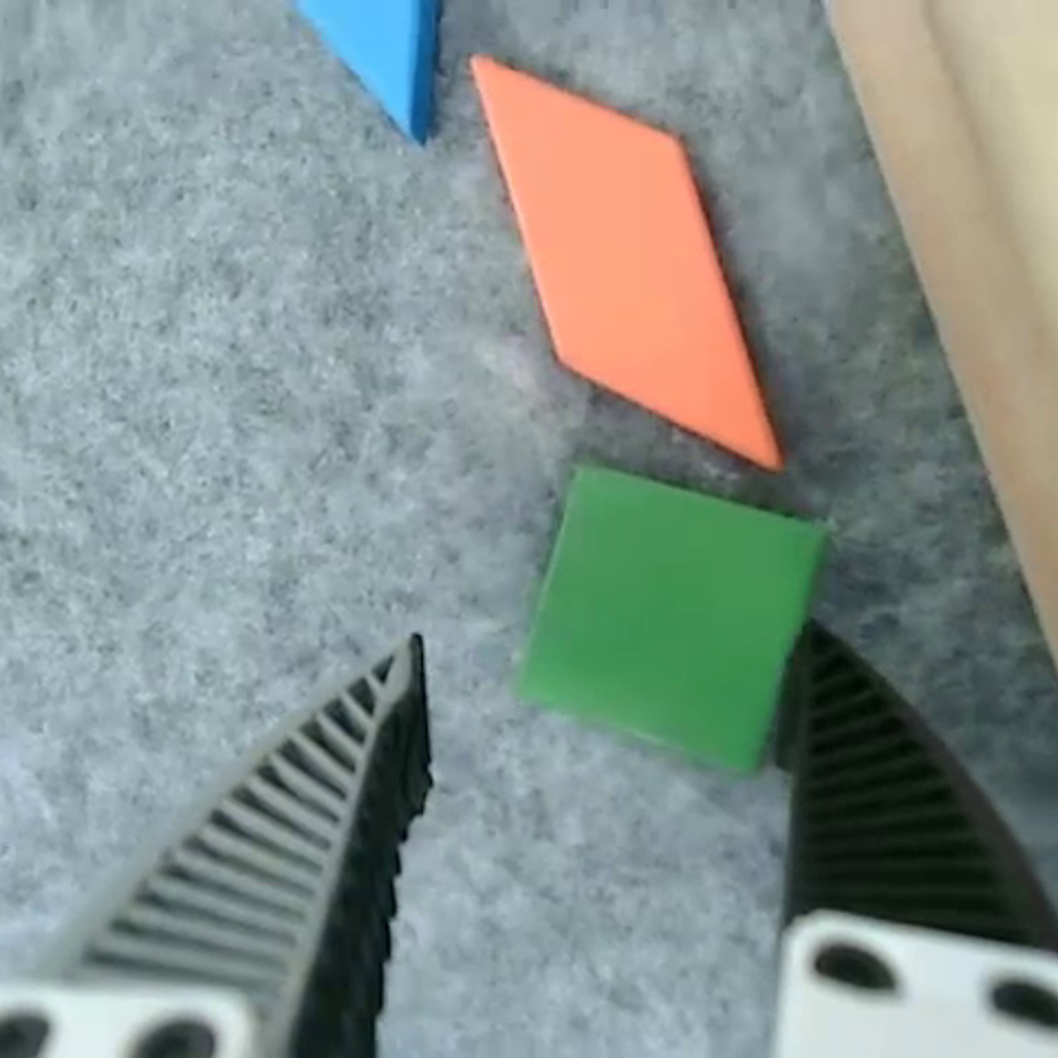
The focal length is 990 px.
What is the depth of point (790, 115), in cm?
14.4
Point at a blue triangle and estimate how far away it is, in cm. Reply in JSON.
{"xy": [382, 47], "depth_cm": 15.1}
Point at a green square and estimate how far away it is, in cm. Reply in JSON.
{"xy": [671, 618], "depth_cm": 13.8}
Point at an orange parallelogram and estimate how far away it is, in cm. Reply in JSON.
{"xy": [629, 254], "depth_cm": 14.0}
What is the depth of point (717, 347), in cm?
13.7
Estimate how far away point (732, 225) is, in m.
0.15
